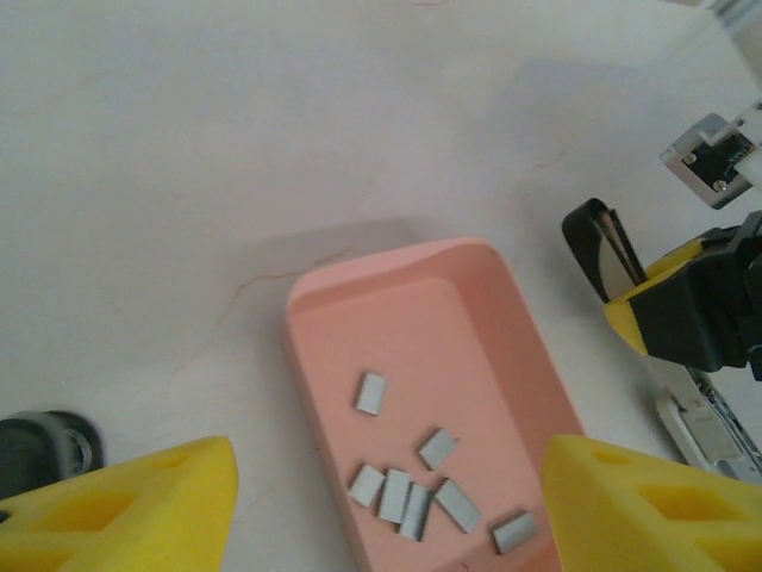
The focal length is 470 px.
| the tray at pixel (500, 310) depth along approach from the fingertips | 17 cm |
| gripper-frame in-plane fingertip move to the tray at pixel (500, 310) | Right 7 cm; down 6 cm |
